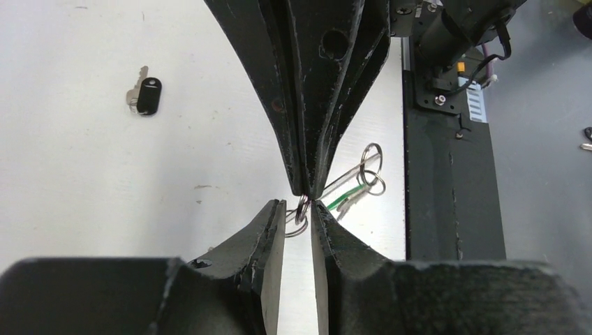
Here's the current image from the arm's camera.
Q1. How far into the scene is the green key near [336, 203], counting from the camera?
A1. Around 13.6 inches

Q2. What's the camera depth reading for the black base plate near [447, 195]?
A2. Around 14.9 inches

Q3. Could you estimate how far the black key near [148, 95] is from the camera?
A3. Around 13.2 inches

Q4. Find the depth of the spot at [348, 75].
A4. Around 5.0 inches

Q5. Say the depth of the spot at [278, 82].
A5. Around 4.1 inches

